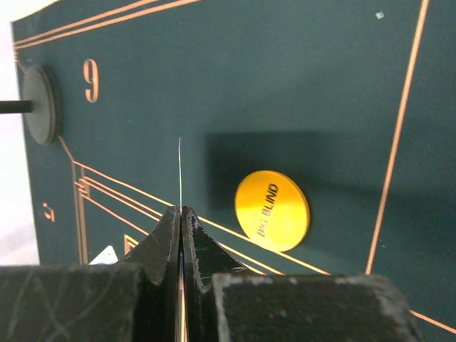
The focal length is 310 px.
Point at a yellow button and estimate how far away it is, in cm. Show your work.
Position in the image: (272, 208)
Edges: (242, 180), (301, 240)
Span in the image = sqrt((301 - 242)^2 + (240 - 180)^2) = 84 px
Actual span ≈ 4.9 cm
Distance = focal length * actual span / span in the image = 310 * 4.9 / 84 = 18.1 cm
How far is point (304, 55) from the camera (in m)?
0.156
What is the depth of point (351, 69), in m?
0.141
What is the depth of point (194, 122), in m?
0.223
